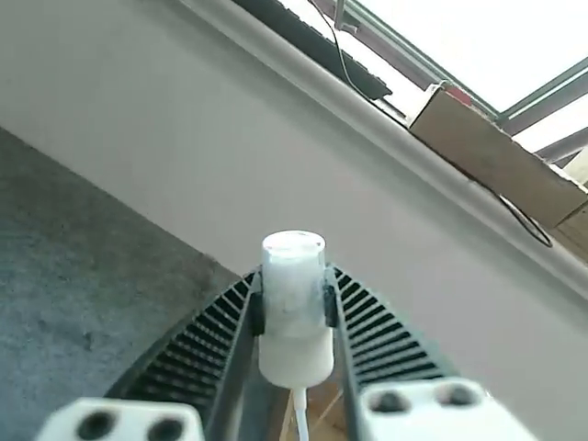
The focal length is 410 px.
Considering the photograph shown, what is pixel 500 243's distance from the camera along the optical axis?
494 mm

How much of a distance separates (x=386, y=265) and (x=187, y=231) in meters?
0.250

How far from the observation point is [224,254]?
522 mm

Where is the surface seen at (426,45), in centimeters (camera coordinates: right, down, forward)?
(25.5, -33.3, 79.8)

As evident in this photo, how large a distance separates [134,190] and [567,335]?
0.575 meters

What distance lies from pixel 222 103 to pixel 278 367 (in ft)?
1.238

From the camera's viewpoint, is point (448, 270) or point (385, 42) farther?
point (385, 42)

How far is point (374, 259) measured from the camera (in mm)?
516

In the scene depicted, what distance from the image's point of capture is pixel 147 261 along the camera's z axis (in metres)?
0.447

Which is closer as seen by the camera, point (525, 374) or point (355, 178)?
point (355, 178)

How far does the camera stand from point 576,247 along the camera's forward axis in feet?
1.519

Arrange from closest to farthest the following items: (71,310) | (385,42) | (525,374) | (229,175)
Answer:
(71,310) → (229,175) → (525,374) → (385,42)

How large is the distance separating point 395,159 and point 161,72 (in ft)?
0.898

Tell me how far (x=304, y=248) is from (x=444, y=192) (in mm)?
367

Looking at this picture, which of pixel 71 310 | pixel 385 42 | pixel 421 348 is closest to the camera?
pixel 421 348

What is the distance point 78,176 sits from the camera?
1.620ft

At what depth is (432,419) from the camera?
72 millimetres

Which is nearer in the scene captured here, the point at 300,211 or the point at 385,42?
the point at 300,211

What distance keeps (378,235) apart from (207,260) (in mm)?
212

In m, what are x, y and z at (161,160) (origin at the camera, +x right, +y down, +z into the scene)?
(-0.154, -0.069, 0.484)

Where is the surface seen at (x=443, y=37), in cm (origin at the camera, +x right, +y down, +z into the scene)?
(28.1, -34.2, 78.1)

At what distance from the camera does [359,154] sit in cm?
46.8

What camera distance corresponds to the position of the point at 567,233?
1.502 ft
